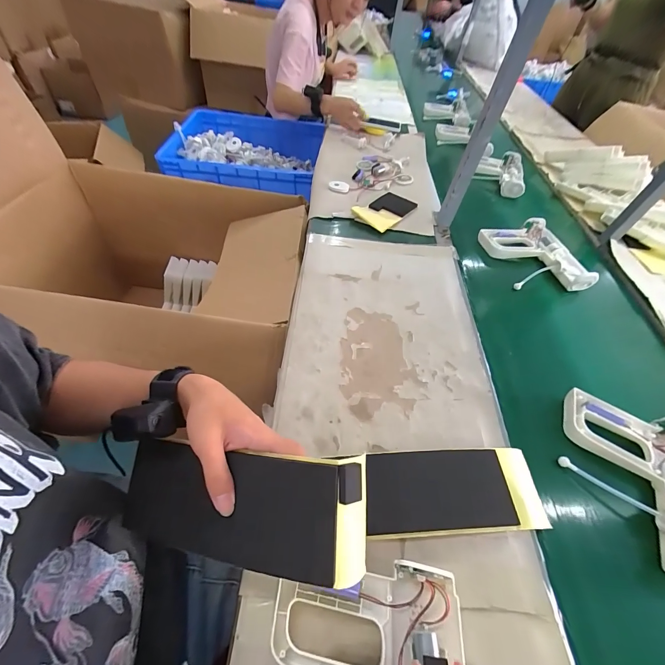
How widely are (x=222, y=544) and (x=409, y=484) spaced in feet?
0.75

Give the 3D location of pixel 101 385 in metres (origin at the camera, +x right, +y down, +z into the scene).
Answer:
(-0.256, 0.058, 0.351)

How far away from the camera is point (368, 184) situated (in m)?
0.88

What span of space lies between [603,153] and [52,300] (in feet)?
4.83

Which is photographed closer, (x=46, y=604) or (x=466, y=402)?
(x=46, y=604)

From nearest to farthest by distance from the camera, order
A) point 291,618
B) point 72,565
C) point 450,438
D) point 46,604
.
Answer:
point 46,604 → point 72,565 → point 291,618 → point 450,438

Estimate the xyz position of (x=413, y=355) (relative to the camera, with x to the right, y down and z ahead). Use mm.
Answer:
(138, 39, 538)

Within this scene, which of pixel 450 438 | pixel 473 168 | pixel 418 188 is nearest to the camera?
pixel 450 438

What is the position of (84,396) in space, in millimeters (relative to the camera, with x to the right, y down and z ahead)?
(-269, 70, 343)

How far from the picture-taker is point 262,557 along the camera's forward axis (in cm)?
26.4

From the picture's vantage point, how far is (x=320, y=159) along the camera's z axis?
3.348ft

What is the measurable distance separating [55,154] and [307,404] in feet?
2.88

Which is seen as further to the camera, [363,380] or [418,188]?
[418,188]

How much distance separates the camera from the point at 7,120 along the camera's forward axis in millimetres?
653

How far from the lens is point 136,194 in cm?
89.0

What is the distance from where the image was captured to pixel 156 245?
101.8cm

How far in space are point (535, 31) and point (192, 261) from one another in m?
0.98

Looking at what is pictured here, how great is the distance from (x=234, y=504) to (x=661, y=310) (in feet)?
2.96

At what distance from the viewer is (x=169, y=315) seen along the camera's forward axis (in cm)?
55.9

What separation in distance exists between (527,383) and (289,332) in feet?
2.59

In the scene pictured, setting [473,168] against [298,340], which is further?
[473,168]

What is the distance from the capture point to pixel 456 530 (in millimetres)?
382

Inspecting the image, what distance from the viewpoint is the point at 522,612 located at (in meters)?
0.34
